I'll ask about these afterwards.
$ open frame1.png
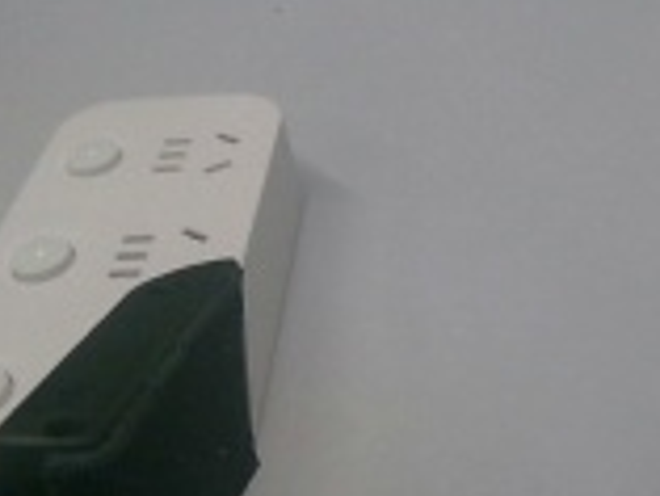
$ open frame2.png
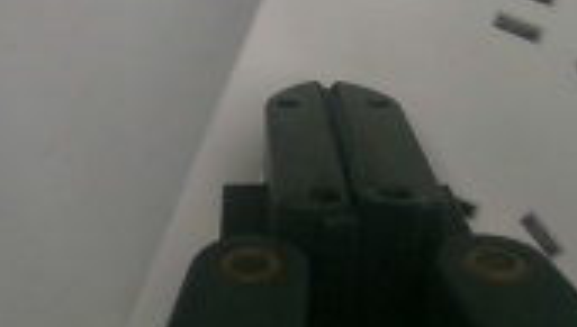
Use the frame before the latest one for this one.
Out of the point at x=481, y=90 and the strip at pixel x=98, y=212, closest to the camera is the strip at pixel x=98, y=212.
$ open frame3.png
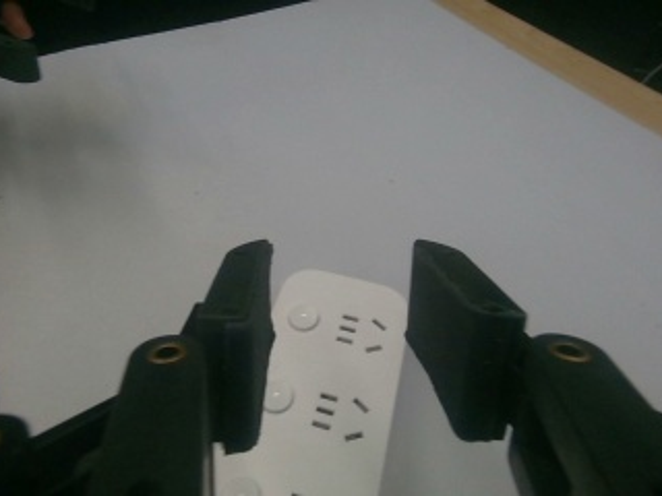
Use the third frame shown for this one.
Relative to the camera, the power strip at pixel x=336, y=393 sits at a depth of 20 cm.
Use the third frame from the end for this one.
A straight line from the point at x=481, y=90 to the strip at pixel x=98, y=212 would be 15 cm long.
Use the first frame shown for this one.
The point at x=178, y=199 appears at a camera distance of 25 cm.
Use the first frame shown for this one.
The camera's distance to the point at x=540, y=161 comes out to 29 cm.
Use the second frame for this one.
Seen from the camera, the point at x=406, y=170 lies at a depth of 8 cm.
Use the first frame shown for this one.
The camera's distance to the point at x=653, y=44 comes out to 34 cm.
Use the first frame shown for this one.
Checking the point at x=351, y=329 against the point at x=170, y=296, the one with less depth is the point at x=170, y=296.
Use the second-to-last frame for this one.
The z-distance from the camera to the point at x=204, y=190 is 9 cm.
